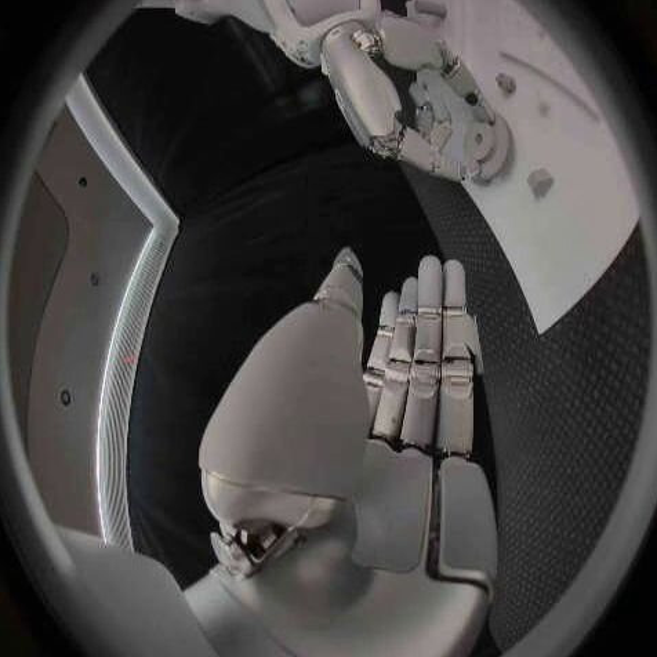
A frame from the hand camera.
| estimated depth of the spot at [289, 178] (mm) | 1093 |
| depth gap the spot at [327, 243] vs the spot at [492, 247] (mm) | 638 |
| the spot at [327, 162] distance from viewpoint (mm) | 1064 |
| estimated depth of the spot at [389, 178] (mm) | 886 |
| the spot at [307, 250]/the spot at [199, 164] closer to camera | spot at [307, 250] |
